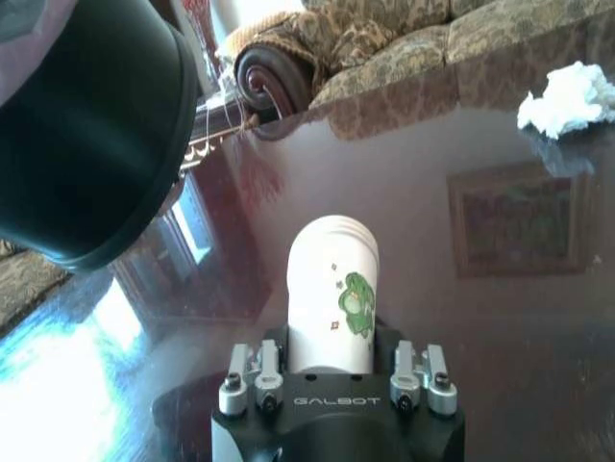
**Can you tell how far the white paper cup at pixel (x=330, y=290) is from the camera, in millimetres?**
206 millimetres.

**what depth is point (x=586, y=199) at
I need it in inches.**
11.9 inches.

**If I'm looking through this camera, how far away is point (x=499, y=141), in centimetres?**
43.8 centimetres.

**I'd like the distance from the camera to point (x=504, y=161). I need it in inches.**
15.8 inches.

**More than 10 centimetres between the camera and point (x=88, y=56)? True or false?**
True.

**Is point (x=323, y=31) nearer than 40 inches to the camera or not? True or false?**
False.

